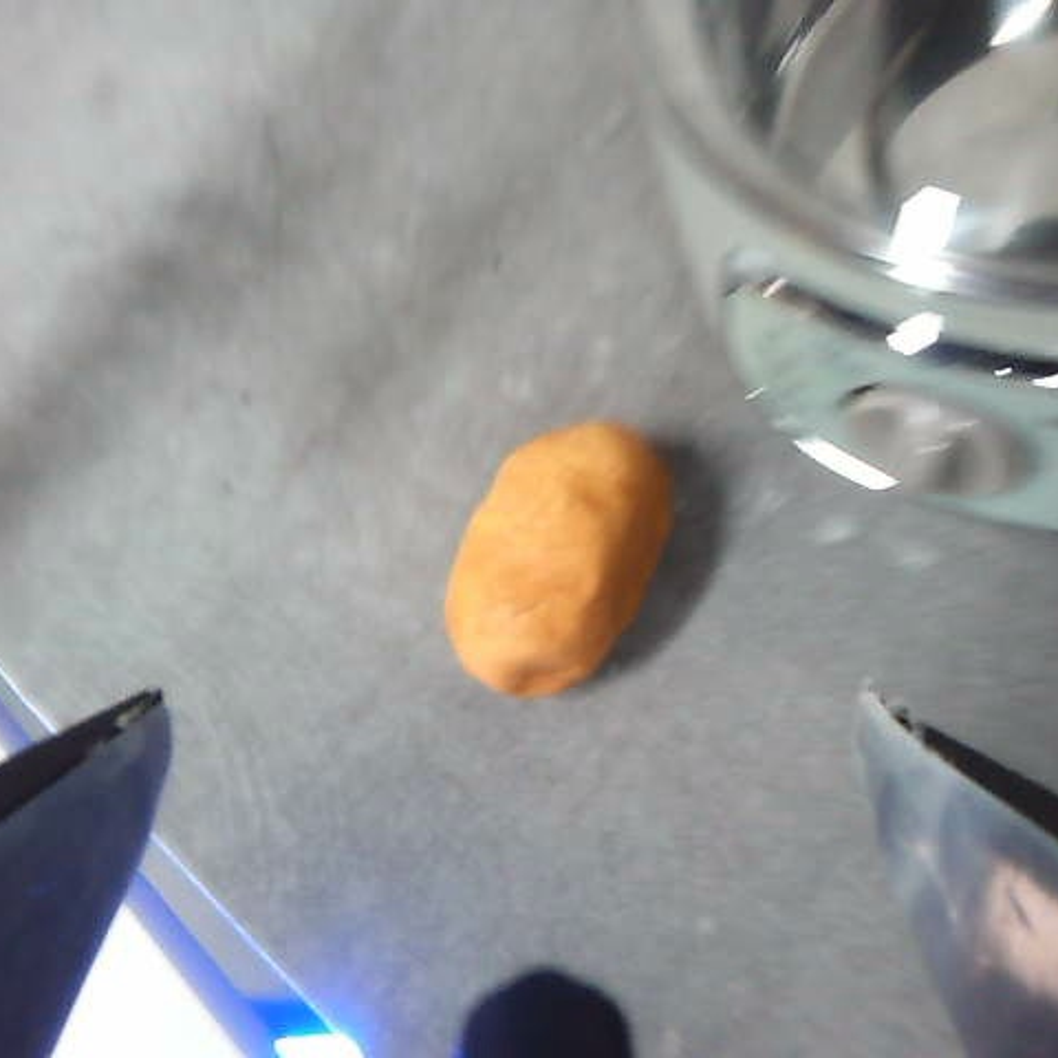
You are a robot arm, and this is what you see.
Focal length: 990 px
I'm wondering whether the potato located at (x=560, y=554) is less wide than 0.033 meters.
=> No.
Distance of the potato located at (x=560, y=554) from the lens?
=> About 0.288 meters.
Work out how far the pot located at (x=957, y=444) is from the camera's viewpoint.
=> About 0.214 meters.
